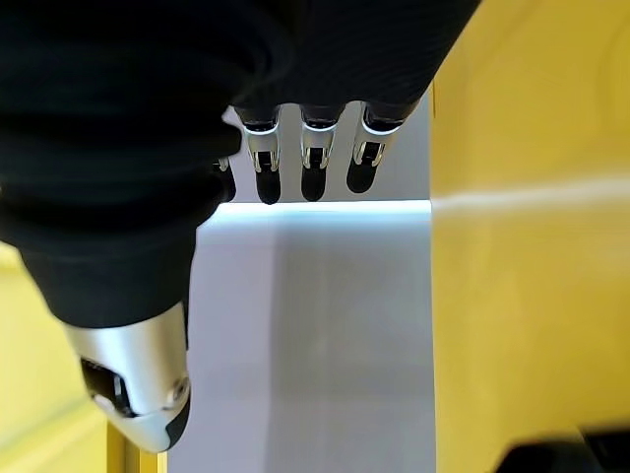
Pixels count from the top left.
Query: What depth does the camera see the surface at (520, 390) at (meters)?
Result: I'd say 0.223 m.
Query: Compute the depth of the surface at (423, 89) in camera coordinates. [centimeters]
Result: Around 8.5 cm.
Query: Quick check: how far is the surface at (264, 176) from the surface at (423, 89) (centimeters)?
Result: Around 10.2 cm, point to point.
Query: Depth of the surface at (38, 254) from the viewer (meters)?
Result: The camera is 0.053 m from the surface at (38, 254).
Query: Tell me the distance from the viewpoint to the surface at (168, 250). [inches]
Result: About 2.4 in.
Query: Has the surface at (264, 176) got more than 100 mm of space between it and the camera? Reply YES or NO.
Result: YES
